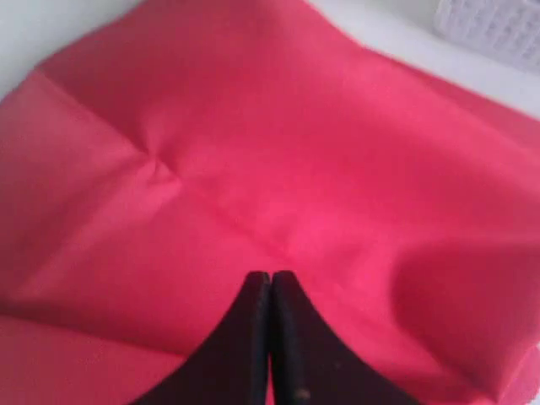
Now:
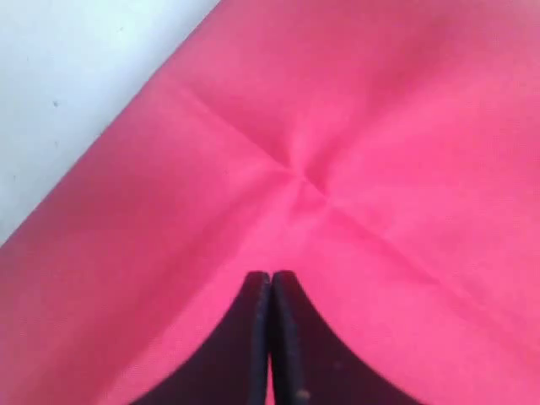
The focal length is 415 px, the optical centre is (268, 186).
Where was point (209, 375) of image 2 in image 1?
on the gripper
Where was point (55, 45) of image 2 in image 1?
out of view
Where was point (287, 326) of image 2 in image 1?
on the gripper
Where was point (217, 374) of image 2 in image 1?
on the gripper
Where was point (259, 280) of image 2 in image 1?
on the gripper
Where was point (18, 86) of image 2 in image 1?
out of view
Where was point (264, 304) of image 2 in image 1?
on the gripper
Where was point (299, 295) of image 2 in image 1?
on the gripper
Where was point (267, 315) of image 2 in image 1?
on the gripper
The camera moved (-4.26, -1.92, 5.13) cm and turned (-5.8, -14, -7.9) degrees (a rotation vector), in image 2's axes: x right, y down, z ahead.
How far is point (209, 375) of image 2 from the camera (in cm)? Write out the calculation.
Match in image 1: it moves with the camera, so can't triangulate
Depth ≈ 6.8 cm
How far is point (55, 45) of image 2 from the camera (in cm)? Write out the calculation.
Match in image 1: out of view, so can't triangulate
Depth ≈ 26.0 cm
